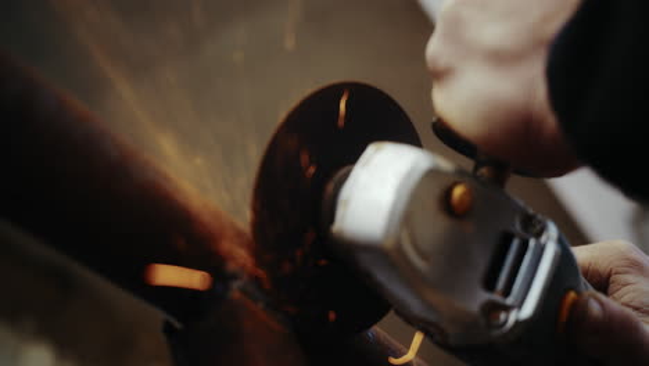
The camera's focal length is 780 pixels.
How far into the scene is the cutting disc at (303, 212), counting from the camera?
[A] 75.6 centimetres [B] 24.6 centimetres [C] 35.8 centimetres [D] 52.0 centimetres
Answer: [C] 35.8 centimetres
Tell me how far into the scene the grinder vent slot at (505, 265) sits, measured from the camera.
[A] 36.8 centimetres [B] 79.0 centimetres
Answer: [A] 36.8 centimetres
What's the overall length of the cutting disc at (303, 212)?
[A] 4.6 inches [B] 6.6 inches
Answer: [A] 4.6 inches
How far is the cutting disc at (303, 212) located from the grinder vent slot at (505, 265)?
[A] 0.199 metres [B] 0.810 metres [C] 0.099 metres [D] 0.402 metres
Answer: [C] 0.099 metres
